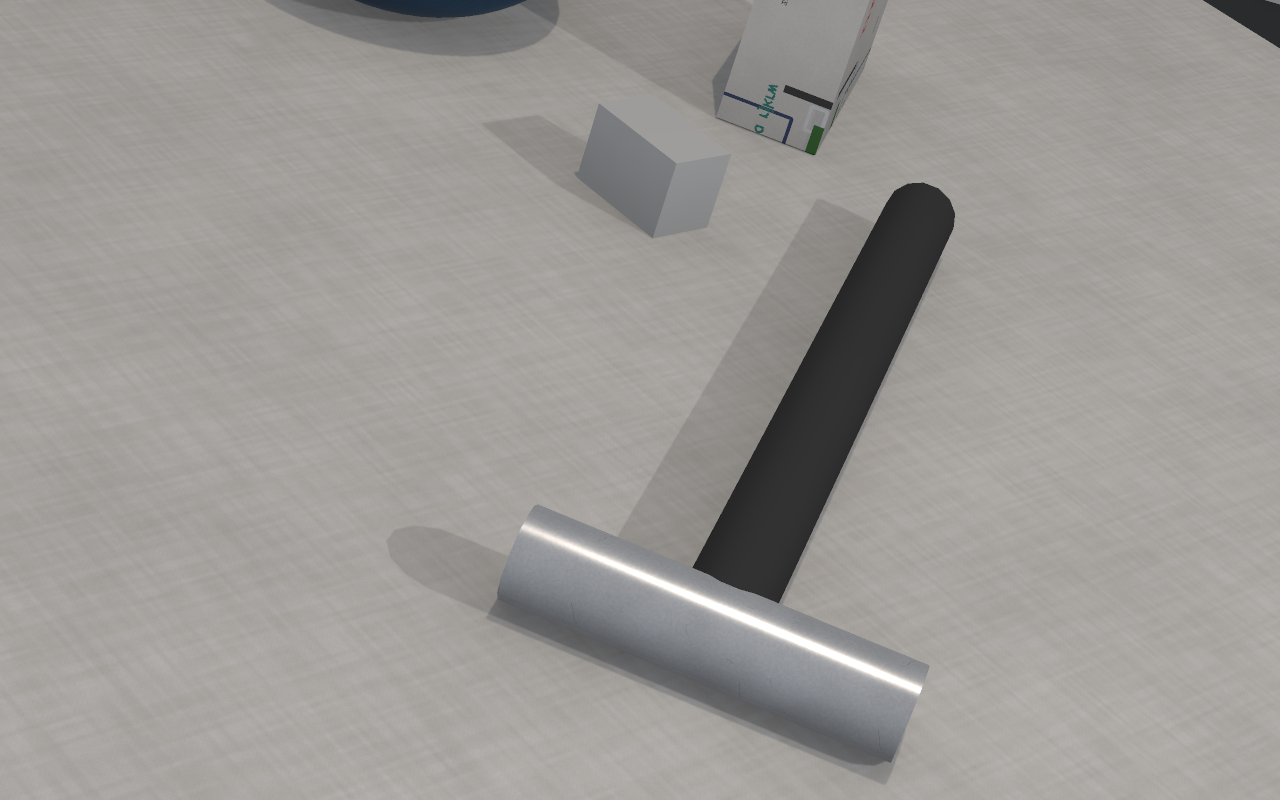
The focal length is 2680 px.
Q1. Range to the hammer at pixel (764, 528), in m? Format: JSON
A1. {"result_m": 0.720}

Q2. If I'm looking through this camera, how far away is the block at pixel (653, 165), in m? Format: JSON
A2. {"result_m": 0.888}

Q3. How far does the surface at (678, 33) lie from the point of view of this shot, in m? Format: JSON
A3. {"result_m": 1.040}

Q4. Answer this for the image: the surface at (659, 29) closer to the camera than the surface at (727, 603)? Format: JSON
A4. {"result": false}

